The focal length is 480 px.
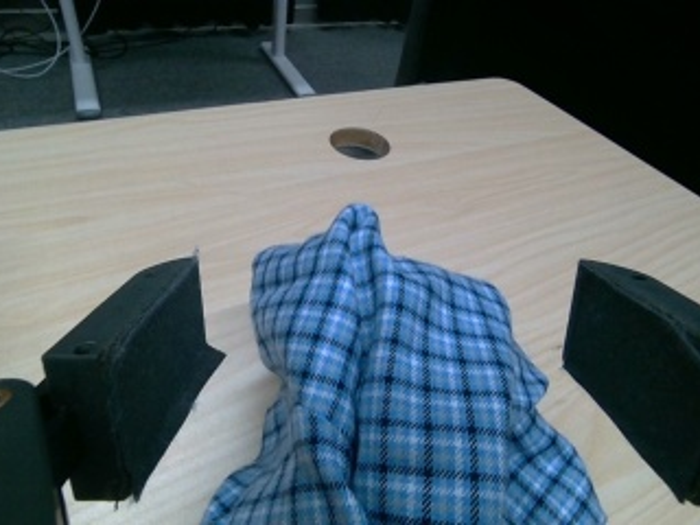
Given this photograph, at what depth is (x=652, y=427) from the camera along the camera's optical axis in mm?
74

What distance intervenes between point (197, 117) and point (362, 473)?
330 mm

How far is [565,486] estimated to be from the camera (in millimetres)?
169

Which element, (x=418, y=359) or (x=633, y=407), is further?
(x=418, y=359)

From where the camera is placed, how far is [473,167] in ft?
1.26

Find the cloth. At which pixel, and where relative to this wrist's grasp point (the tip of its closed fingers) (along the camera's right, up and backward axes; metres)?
(405, 394), offset (0.006, -0.028, -0.011)

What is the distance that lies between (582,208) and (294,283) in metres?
0.29

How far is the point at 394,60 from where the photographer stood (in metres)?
2.15

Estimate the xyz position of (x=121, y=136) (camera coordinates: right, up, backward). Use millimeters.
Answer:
(-165, 91, -338)

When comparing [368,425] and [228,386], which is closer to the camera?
[368,425]

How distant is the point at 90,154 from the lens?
31.6 centimetres

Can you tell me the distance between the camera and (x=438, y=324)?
0.463 feet

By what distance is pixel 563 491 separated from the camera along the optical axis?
168mm

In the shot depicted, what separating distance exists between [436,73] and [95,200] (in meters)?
1.09

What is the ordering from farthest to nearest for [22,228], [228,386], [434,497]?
[22,228], [228,386], [434,497]

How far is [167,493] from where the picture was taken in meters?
0.17

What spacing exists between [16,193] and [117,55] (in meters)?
1.81

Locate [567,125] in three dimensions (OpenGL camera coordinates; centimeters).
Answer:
(21.7, 13.7, -47.5)
